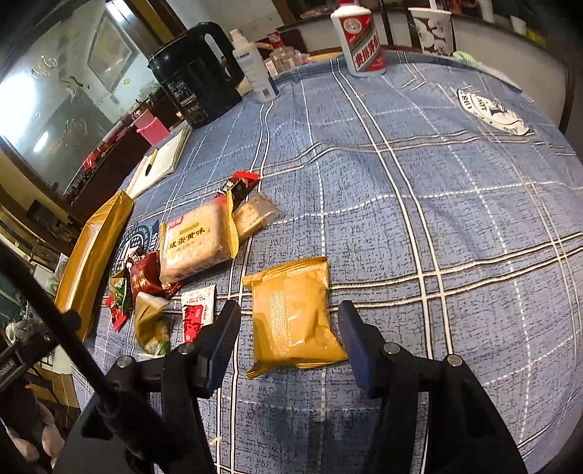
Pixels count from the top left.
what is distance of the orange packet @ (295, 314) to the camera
Roughly 130mm.
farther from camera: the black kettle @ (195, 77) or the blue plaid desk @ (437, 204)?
the black kettle
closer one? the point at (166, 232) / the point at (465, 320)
I'd say the point at (465, 320).
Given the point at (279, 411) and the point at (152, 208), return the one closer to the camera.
Closer: the point at (279, 411)
